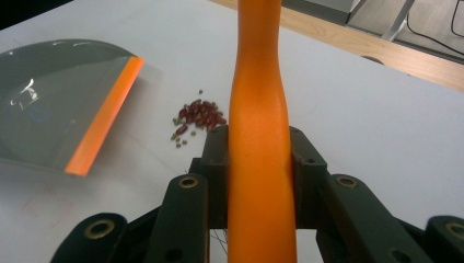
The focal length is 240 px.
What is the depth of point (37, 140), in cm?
27.1
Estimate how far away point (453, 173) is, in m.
0.237
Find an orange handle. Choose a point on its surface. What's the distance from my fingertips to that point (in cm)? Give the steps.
Where the fingertips would meet: at (250, 145), depth ≈ 11.2 cm
Orange handle: at (262, 242), depth ≈ 7.0 cm
Ahead = object depth - fingertip depth = 7.0 - 11.2 = -4.2 cm
Right of the fingertips ≈ 0.0 cm
Down from the fingertips ≈ 2.6 cm
Total distance = √(ahead² + right² + down²) = √((-4.2)² + 0.0² + 2.6²) = 4.9 cm
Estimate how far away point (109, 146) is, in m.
0.265
